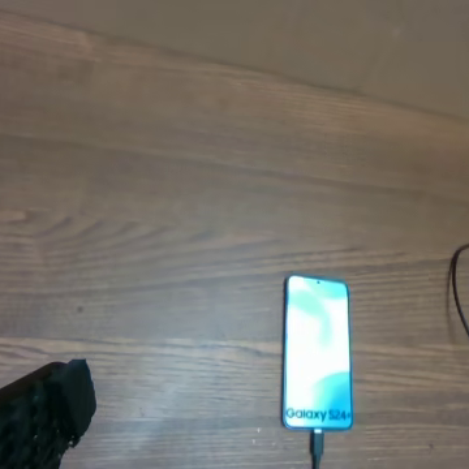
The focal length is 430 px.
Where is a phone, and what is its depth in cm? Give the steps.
Position in the image: (315, 353)
Edges: (317, 278), (317, 427)
Apparent span = 427 - 278 = 149 px
Real span ≈ 15.5 cm
Depth = focal length * real span / apparent span = 430 * 15.5 / 149 = 44.7 cm
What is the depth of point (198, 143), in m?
0.506
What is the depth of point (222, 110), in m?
0.540
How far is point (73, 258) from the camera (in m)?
0.406
